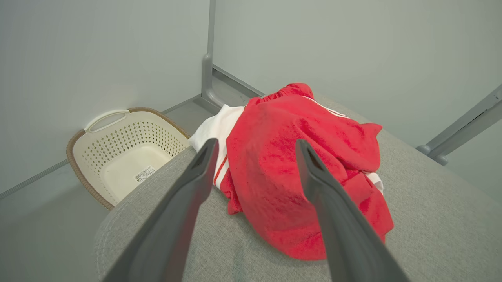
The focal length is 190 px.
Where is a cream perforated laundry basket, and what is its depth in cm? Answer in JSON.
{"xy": [117, 157], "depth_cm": 56.5}
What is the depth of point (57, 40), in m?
0.34
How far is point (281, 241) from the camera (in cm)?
17.0
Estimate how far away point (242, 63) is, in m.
0.86
